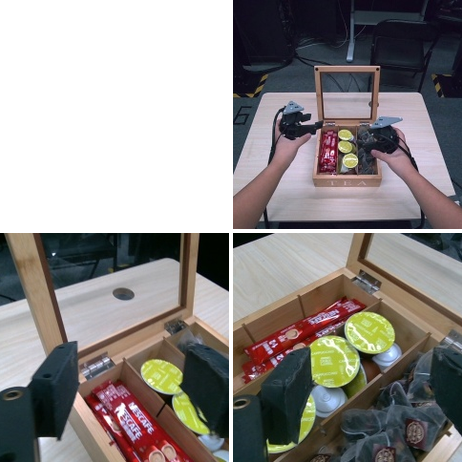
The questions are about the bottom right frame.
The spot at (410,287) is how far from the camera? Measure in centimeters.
22.8 cm
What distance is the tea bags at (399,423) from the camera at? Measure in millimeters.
176 mm
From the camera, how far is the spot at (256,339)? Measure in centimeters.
24.5 cm
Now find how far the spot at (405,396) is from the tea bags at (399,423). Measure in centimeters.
2.5 cm
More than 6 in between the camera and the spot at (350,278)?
yes
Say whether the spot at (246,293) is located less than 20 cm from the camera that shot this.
no
